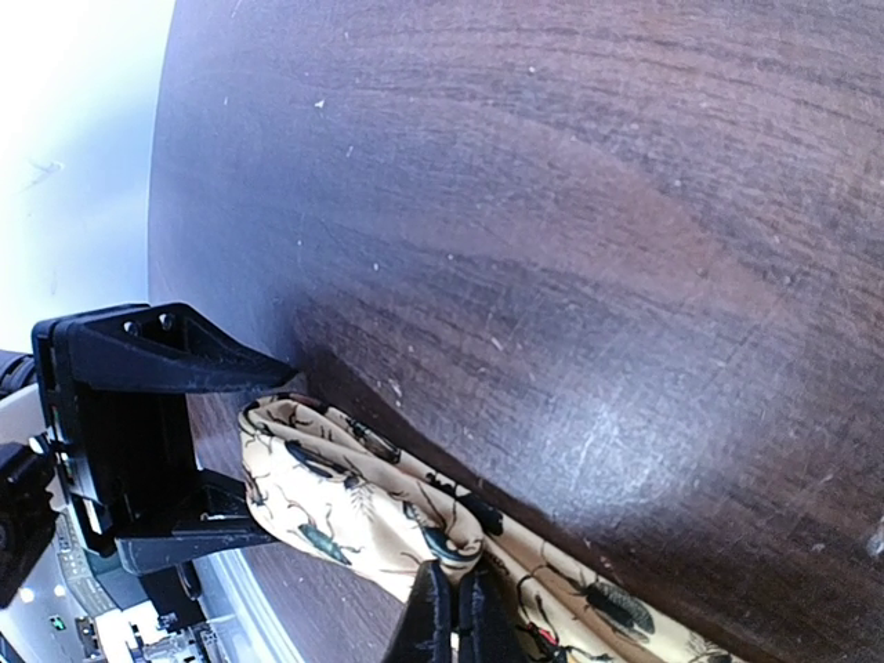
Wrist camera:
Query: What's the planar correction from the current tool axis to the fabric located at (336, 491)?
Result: left: 28 mm and up: 12 mm
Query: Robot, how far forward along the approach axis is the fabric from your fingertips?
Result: 15 mm
